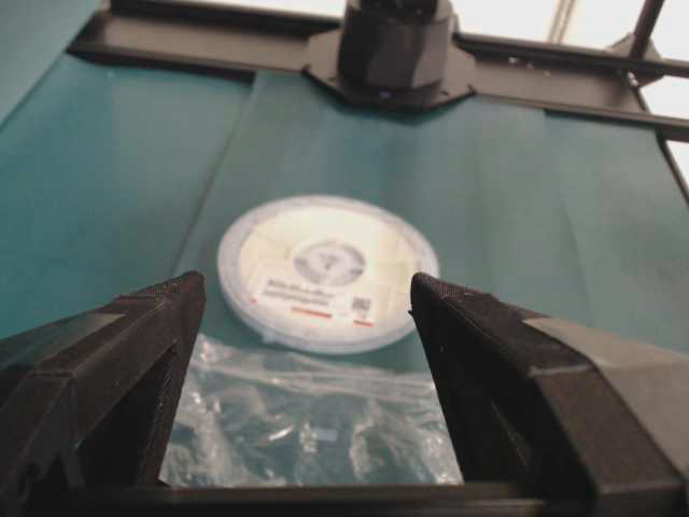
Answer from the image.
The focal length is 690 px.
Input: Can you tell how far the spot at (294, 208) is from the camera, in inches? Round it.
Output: The spot at (294, 208) sits about 23 inches away.
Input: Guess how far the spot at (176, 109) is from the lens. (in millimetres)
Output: Maybe 703 millimetres.
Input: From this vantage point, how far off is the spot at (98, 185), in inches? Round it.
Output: The spot at (98, 185) sits about 24 inches away.
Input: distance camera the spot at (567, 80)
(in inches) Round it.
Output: The camera is 32 inches from the spot at (567, 80).
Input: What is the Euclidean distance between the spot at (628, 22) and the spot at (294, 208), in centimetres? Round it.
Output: Best guess: 65 centimetres.
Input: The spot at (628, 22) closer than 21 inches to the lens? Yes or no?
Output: no
